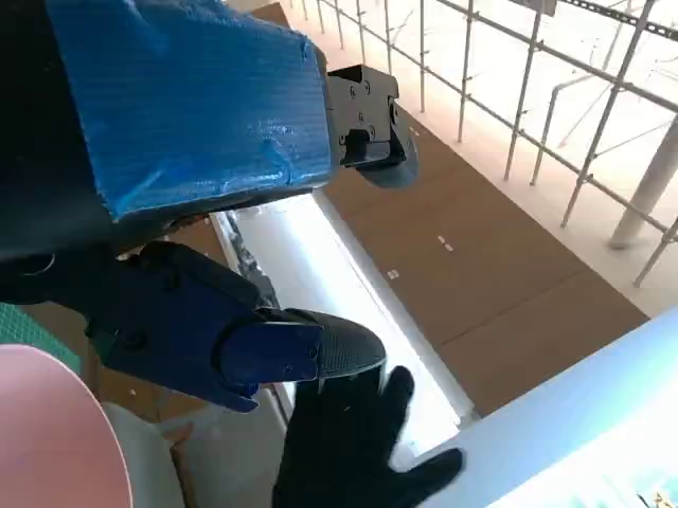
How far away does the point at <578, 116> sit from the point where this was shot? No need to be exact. Estimated at 263 cm.
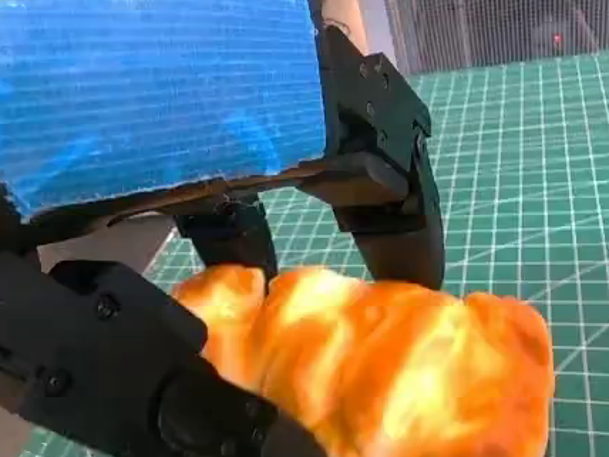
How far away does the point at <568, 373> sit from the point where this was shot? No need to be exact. Estimated at 16 cm.
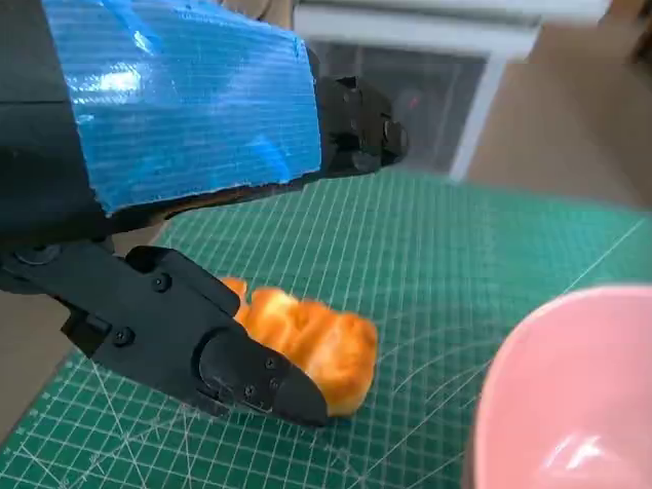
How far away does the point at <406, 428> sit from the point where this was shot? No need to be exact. Estimated at 22 cm.
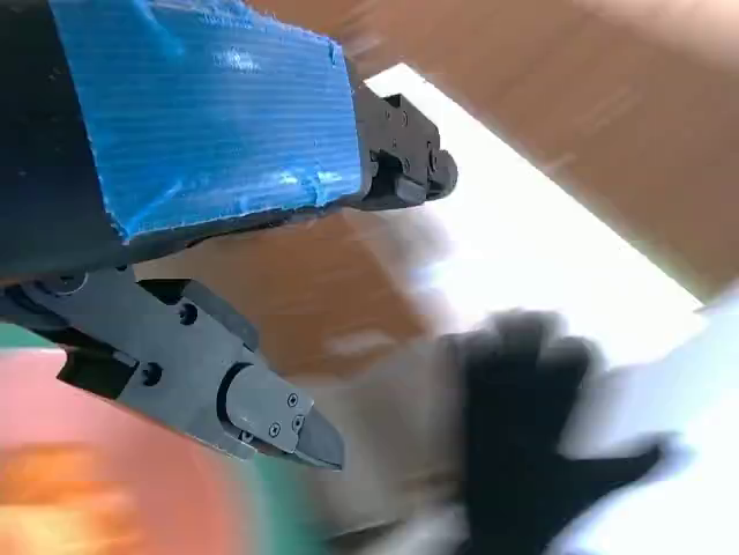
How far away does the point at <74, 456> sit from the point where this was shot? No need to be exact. Estimated at 30 cm.
